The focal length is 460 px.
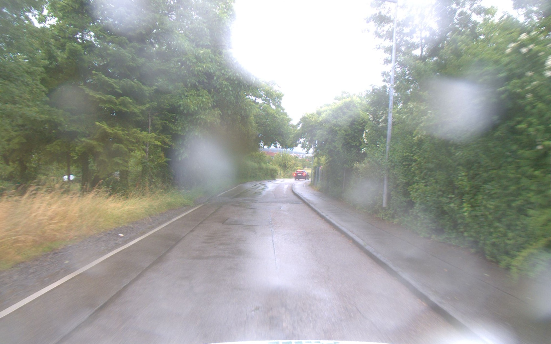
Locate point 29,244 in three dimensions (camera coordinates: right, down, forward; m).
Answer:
(-4.11, 1.18, 7.58)

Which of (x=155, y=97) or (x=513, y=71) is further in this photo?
(x=155, y=97)

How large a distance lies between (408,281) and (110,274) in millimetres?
4199

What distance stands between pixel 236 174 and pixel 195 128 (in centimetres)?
2530

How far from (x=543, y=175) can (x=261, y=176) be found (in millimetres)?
48498

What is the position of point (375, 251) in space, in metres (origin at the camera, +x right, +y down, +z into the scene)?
(1.74, 1.43, 8.43)

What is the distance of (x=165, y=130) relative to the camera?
1940cm

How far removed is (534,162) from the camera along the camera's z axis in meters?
6.41

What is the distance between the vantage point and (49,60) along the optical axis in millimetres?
14262

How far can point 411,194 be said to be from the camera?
11.9 m

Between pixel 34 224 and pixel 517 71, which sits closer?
pixel 517 71

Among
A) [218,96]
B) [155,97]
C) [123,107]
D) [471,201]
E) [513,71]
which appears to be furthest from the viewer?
[218,96]

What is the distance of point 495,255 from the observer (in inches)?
293

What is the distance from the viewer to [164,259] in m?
7.77

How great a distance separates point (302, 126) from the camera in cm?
2518

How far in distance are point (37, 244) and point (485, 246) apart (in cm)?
776

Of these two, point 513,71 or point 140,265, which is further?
point 140,265

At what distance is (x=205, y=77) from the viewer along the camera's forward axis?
2138 cm

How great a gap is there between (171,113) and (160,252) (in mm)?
11894

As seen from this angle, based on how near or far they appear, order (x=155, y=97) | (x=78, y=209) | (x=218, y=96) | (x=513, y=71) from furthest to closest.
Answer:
(x=218, y=96) > (x=155, y=97) > (x=78, y=209) > (x=513, y=71)

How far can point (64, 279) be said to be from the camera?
6.36m

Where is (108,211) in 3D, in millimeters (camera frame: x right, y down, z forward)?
(-3809, 907, 10285)

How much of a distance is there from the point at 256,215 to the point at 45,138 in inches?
324
